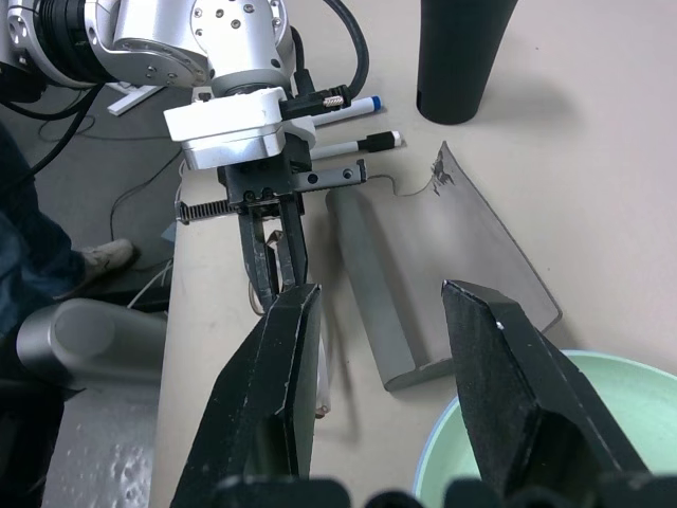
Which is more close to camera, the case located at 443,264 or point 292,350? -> Should be point 292,350.
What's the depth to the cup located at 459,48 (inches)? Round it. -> The camera is 12 inches from the cup located at 459,48.
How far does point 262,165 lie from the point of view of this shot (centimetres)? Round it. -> That's 22 centimetres.
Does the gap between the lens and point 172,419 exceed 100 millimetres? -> yes
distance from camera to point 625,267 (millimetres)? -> The depth is 282 millimetres.
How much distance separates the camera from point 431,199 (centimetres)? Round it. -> About 32 centimetres from the camera.
